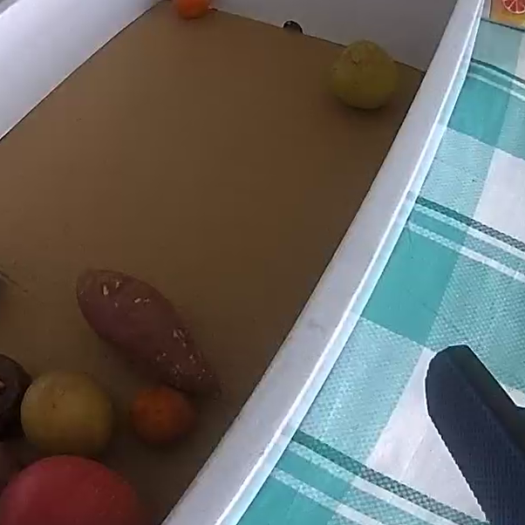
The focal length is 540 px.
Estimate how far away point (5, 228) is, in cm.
35.0
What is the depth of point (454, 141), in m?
0.365
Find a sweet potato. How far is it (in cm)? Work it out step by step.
Pixel: (119, 305)
Edge pixels: (80, 274), (219, 386)
Size in pixels = √((219 - 80)² + (386 - 274)²) = 179 px
Actual size ≈ 9.7 cm
Distance from the camera = focal length × actual size / size in pixels = 540 × 9.7 / 179 = 29.3 cm
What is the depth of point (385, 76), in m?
0.356
